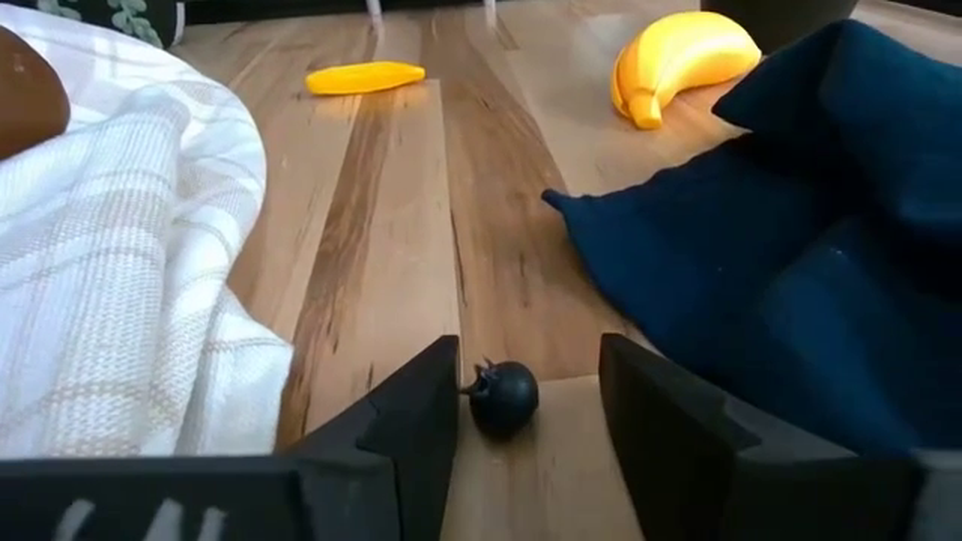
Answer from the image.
If I'm facing the camera, should I look to my left or right of the yellow banana to find the dark cherry located at column 504, row 397? right
Sorting the yellow banana and the dark cherry located at column 504, row 397 by pixel row counted from the top, smallest first, which ends up first in the list: the dark cherry located at column 504, row 397 or the yellow banana? the yellow banana
Swiping on a touchscreen showing this image from the yellow banana straight over to the dark cherry located at column 504, row 397, would the swipe go right or left? left
Suppose a sound pulse were emitted from the camera. Which would it hit later, the dark cherry located at column 504, row 397 or the yellow banana? the yellow banana
If an ultrasonic sensor beside the lens pinged both, which echo would return first: the dark cherry located at column 504, row 397 or the yellow banana? the dark cherry
If this photo were rotated 180 degrees, which would then sit nearer the top edge, the dark cherry located at column 504, row 397 or the yellow banana? the dark cherry
